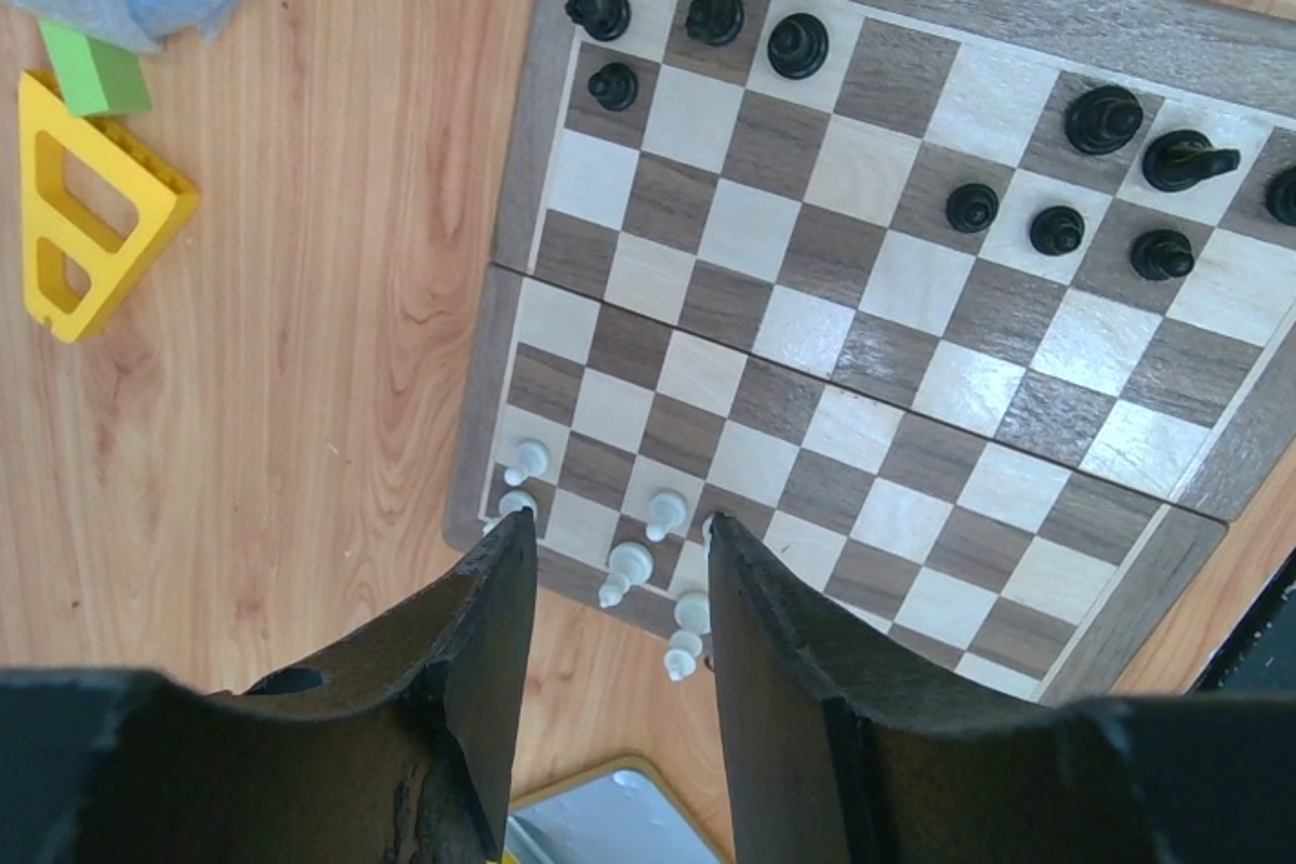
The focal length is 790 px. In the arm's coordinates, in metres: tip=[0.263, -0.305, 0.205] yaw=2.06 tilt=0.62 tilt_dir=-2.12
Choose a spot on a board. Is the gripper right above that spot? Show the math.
Board: at (725, 208)
Going straight down, the gripper lands at: (772, 335)
Offset right in the picture ≈ -0.020 m
Offset up in the picture ≈ 0.046 m
Picture right, in the arm's axes = (cos(yaw), sin(yaw)) = (cos(2.06), sin(2.06)) = (-0.470, 0.883)
Picture up, in the arm's axes = (-sin(yaw), cos(yaw)) = (-0.883, -0.470)
Move = offset right * picture right + offset up * picture up = -0.020 * (-0.470, 0.883) + 0.046 * (-0.883, -0.470) = (-0.031, -0.039) m
New position = tip + move = (0.263, -0.305) + (-0.031, -0.039) = (0.232, -0.344) m
Length of the move = sqrt((-0.031)^2 + (-0.039)^2) = 0.050 m
Lined up (within 0.02 m)? 0.050 >= 0.02, so no
